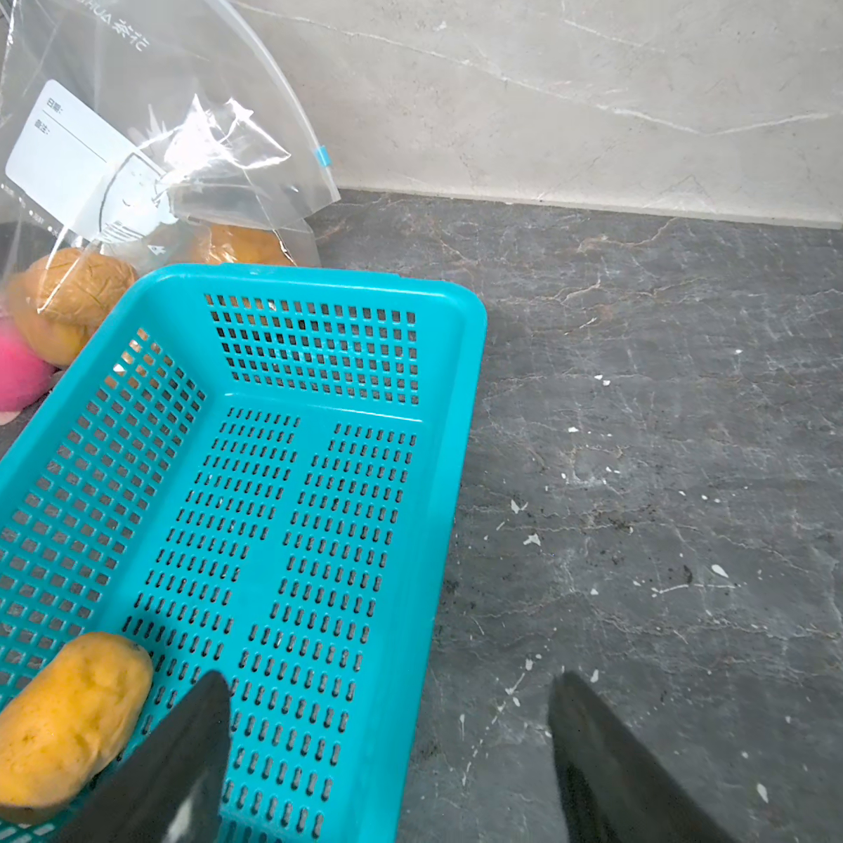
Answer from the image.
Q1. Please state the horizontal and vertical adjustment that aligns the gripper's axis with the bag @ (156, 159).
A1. The sideways and vertical offset from the gripper's axis to the bag @ (156, 159) is 17.2 cm left and 9.4 cm up.

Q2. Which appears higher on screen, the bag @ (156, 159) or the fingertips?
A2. In the camera image, the bag @ (156, 159) appears higher than the fingertips.

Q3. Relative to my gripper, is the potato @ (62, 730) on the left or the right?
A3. To center on the potato @ (62, 730), the arm must translate left.

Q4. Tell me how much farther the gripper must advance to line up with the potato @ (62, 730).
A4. The forward distance from the fingertips along the tool axis to the potato @ (62, 730) is 8.6 cm.

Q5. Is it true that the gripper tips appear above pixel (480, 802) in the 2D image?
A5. Yes.

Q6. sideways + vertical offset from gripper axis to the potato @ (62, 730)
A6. In the gripper's own frame, pointing the fingers straight at the potato @ (62, 730) calls for a shift of 17.2 cm left and 15.1 cm down.

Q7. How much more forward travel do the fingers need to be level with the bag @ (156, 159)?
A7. The approach-axis offset between the TCP and the bag @ (156, 159) is 31.1 cm.

